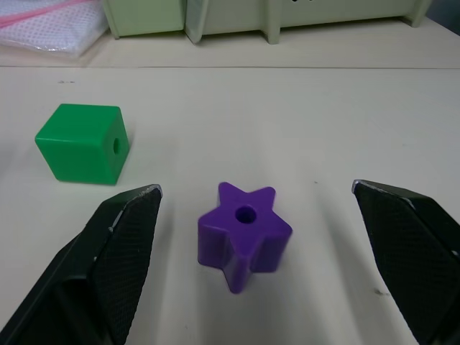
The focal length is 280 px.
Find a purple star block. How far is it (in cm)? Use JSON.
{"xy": [245, 233], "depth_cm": 9.8}
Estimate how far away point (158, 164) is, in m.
0.162
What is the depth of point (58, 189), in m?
0.147
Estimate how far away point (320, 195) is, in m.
0.151
